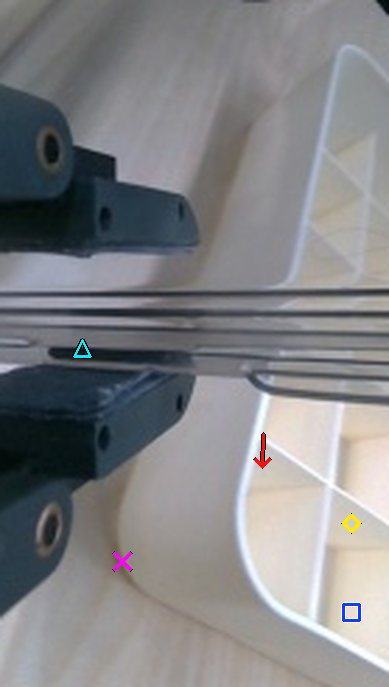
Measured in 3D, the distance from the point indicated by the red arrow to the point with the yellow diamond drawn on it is 2.2 inches.
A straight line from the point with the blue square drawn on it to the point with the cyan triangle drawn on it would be 9.7 inches long.
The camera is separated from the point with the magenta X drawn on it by 9.5 inches.
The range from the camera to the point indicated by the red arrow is 10.0 inches.
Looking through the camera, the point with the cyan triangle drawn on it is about 3.6 inches away.
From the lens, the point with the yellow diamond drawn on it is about 11.0 inches away.
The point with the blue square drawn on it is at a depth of 11.4 inches.
